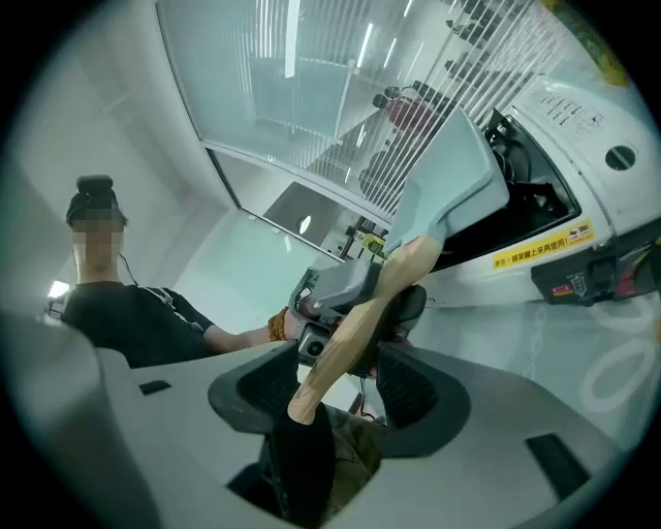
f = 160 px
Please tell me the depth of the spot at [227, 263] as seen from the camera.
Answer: 1.52 metres
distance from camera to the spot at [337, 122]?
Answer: 0.49 metres
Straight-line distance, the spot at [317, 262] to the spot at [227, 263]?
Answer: 0.98 metres
